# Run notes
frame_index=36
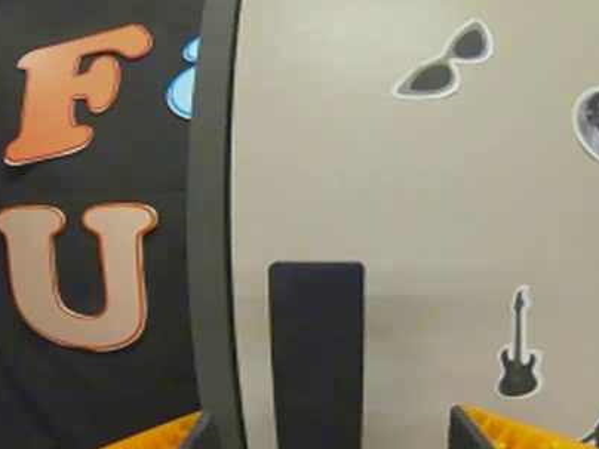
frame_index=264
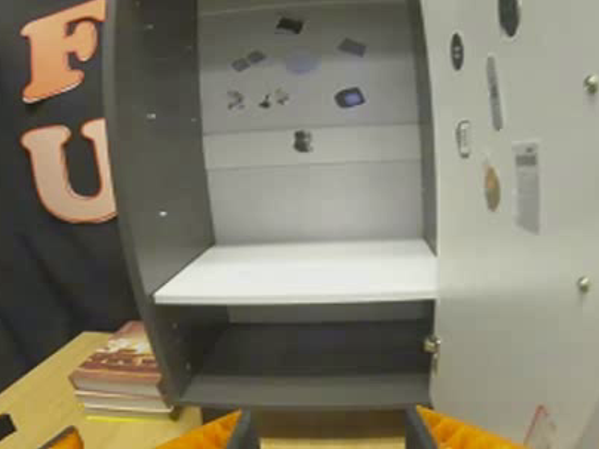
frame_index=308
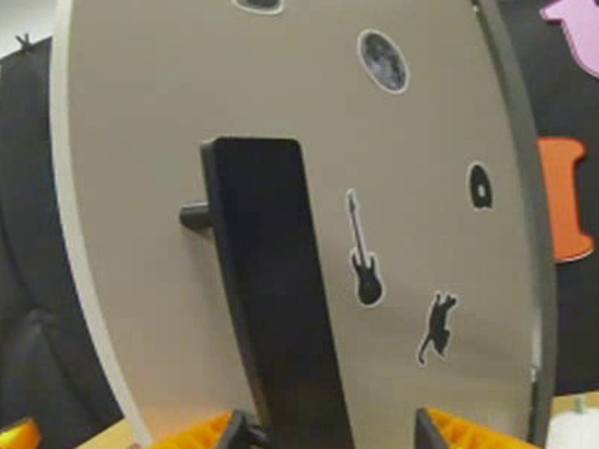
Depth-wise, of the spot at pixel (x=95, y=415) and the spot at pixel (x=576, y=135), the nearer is the spot at pixel (x=576, y=135).
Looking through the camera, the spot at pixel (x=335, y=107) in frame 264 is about 781 mm away.
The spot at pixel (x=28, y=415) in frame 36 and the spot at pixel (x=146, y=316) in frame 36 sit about 362 mm from each other.
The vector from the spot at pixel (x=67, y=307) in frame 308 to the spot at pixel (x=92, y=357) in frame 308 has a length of 174 mm.
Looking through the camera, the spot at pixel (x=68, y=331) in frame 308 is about 1075 mm away.
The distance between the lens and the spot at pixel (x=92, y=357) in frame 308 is 1090 mm.
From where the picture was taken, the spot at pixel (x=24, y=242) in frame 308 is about 1042 mm away.
